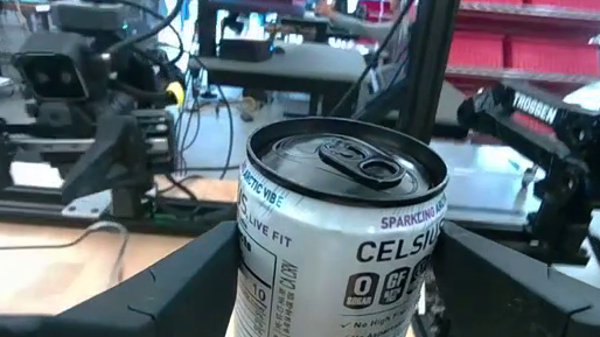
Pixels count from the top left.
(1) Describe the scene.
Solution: A white Celsius can with a black top sits between the dark jaws of a gripper. Behind it are robot arms, black frame bars, cables and a light wooden-looking surface. Red items on shelves are visible in the background at the upper right.
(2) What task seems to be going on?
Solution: A gripper seems to be grasping or holding a drink can at a robot workstation.
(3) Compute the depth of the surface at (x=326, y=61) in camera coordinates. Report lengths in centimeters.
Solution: around 118.5 centimeters
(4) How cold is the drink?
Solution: I can't tell the drink's temperature from a photo.
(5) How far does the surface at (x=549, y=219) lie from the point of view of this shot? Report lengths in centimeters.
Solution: around 53.0 centimeters
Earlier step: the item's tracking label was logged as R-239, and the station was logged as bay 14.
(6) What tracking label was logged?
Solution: The tracking label was logged as R-239.
